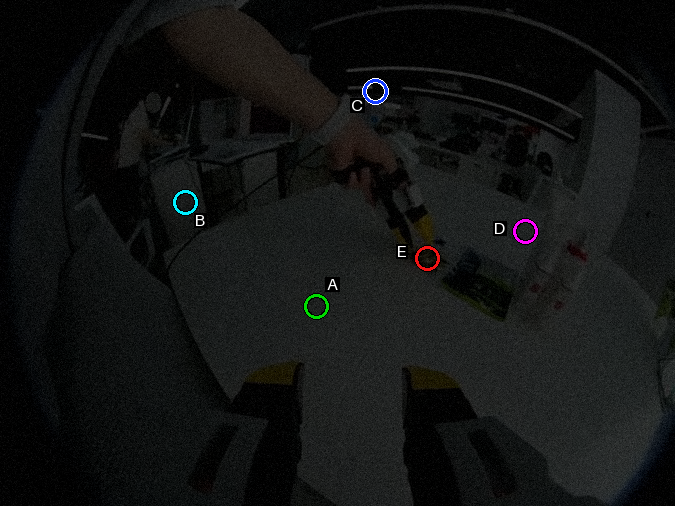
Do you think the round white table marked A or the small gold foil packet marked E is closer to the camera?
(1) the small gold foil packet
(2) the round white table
(2) the round white table
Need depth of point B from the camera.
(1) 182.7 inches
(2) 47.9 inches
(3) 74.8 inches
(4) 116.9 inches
(2) 47.9 inches
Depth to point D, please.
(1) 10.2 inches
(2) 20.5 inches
(2) 20.5 inches
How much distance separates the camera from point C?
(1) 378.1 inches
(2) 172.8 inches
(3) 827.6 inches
(2) 172.8 inches
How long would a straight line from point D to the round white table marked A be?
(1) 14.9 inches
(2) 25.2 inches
(2) 25.2 inches
